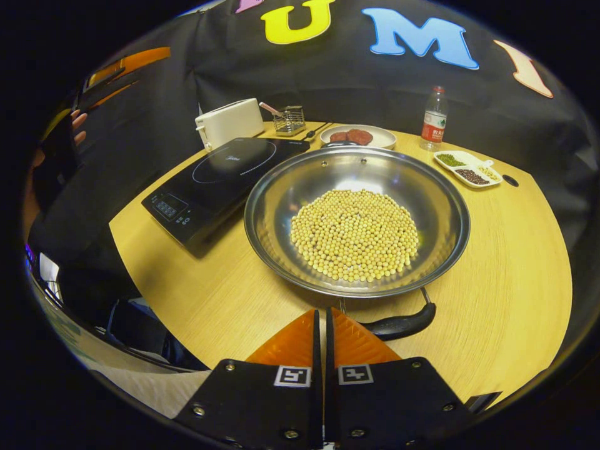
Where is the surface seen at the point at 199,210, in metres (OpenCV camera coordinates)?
(-0.152, -0.025, 0.274)

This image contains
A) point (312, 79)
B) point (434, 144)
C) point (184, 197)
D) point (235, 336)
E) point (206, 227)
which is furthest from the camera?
point (312, 79)

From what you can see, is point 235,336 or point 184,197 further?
point 184,197

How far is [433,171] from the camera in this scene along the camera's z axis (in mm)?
224

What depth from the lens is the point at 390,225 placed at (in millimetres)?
247

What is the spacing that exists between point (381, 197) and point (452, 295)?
0.19m

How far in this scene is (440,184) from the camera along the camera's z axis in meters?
0.21

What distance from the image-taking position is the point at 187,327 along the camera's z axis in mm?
189

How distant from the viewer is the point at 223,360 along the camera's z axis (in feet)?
0.22

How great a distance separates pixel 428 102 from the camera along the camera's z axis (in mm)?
343

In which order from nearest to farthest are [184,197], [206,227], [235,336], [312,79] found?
1. [235,336]
2. [206,227]
3. [184,197]
4. [312,79]

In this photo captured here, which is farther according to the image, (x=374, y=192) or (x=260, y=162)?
(x=260, y=162)

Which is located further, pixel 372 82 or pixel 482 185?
pixel 372 82

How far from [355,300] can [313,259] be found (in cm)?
7.3

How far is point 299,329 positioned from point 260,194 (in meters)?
0.18

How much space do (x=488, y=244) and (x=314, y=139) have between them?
524 millimetres

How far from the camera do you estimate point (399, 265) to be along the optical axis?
0.672 ft

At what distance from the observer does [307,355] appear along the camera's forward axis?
0.271 feet

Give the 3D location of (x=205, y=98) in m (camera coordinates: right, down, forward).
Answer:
(-0.484, -0.708, 0.715)

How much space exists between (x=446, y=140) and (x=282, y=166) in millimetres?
571

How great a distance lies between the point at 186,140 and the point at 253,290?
3.825ft

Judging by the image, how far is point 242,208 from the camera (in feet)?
1.09

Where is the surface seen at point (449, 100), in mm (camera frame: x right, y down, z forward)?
(435, -440, 356)
